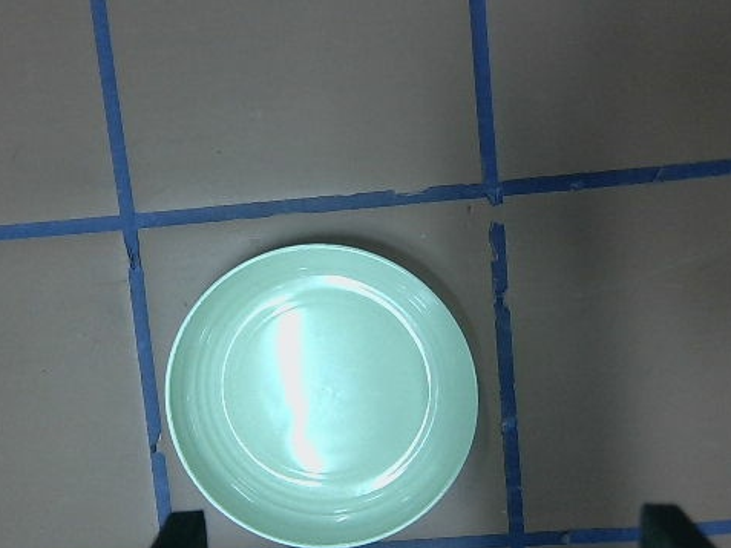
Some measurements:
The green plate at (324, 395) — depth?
481 millimetres
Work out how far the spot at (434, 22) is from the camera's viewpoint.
449 millimetres
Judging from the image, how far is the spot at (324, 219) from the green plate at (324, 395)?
119 millimetres
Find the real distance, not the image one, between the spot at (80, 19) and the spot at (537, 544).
467 millimetres
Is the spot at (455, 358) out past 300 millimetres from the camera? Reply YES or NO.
YES
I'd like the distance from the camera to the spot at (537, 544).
492 millimetres
